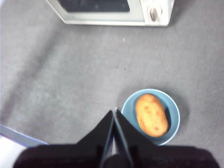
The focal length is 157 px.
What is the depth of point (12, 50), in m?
0.65
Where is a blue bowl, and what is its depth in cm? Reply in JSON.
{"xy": [175, 116], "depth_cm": 33.1}
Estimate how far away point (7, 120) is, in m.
0.52
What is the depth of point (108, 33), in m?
0.52
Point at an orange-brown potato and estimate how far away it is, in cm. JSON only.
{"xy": [151, 114], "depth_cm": 32.7}
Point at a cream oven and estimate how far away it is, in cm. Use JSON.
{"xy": [105, 10], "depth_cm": 45.8}
